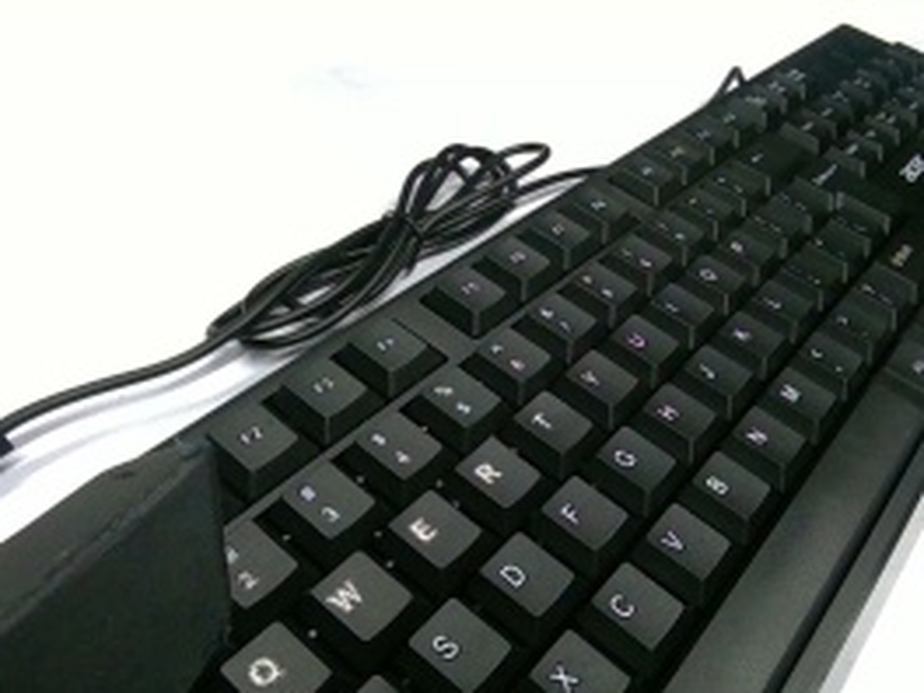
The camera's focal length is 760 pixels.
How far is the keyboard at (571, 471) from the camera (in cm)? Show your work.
Actual span ~ 13.1 cm
Endpoints: (320, 341), (854, 618)
Span in pixels = sqrt((854 - 320)**2 + (618 - 341)**2) = 602 px
Distance = focal length * actual span / span in pixels = 760 * 13.1 / 602 = 16.5 cm
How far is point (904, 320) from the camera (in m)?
0.22
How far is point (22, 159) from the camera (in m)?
0.24
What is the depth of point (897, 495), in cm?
17.7
